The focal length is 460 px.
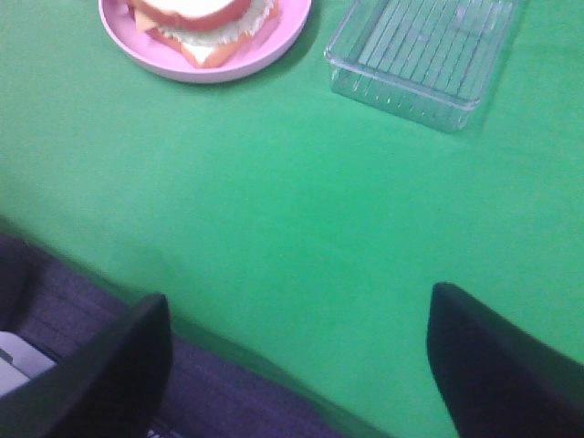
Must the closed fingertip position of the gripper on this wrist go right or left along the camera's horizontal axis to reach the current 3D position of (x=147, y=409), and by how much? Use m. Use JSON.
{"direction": "left", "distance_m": 0.032}

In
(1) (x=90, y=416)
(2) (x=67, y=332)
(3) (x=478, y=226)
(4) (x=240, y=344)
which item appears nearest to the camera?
(1) (x=90, y=416)

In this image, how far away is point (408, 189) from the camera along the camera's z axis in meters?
0.383

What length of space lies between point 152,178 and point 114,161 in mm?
39

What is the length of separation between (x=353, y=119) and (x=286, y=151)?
6.9cm

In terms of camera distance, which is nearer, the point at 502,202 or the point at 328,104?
the point at 502,202

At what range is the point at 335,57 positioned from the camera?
15.63 inches

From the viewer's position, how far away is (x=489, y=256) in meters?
0.357

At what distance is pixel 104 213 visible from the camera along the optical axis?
0.381 m

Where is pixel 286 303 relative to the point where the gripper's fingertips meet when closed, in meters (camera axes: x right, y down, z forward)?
(-0.005, 0.045, 0.224)

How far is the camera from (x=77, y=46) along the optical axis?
45.8 centimetres

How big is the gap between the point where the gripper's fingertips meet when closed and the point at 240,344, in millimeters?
230

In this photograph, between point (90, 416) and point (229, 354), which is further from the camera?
point (229, 354)

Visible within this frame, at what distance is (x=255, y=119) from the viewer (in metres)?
0.417

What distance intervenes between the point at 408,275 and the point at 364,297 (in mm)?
39

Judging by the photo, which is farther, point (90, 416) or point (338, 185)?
point (338, 185)

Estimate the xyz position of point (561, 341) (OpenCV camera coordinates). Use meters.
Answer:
(0.192, 0.099, 0.328)

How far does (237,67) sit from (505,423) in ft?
1.212

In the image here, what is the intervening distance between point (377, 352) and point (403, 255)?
0.078 m

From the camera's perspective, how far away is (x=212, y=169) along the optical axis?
396 millimetres

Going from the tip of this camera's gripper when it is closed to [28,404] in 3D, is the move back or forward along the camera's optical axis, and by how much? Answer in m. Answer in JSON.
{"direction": "back", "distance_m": 0.050}

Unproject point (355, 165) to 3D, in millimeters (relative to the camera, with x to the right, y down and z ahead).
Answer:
(55, -32, 395)

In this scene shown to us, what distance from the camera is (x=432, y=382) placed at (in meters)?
0.318

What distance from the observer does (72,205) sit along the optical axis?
385 millimetres

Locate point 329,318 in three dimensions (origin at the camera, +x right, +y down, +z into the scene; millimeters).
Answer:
(28, 86, 339)

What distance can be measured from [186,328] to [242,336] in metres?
0.045

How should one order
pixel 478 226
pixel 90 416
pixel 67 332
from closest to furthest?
pixel 90 416 < pixel 478 226 < pixel 67 332
